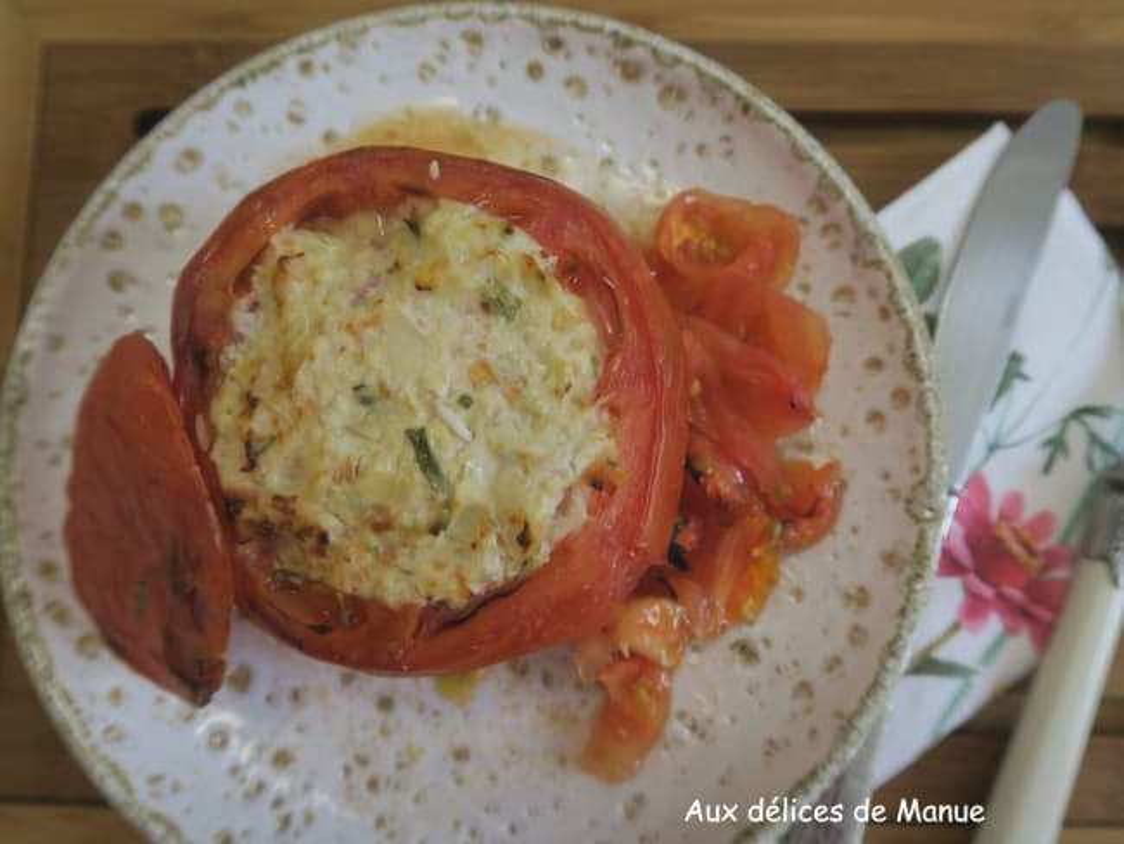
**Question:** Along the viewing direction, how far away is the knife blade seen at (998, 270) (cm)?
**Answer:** 37.8 cm.

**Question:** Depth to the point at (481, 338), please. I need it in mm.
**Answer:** Maybe 318 mm.

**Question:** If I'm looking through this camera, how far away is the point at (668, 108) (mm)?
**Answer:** Roughly 367 mm.

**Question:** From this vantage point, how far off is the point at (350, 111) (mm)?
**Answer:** The depth is 368 mm.

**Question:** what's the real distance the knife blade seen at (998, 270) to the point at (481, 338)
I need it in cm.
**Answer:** About 13.3 cm, straight-line.

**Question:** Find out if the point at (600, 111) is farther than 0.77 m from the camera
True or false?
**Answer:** false

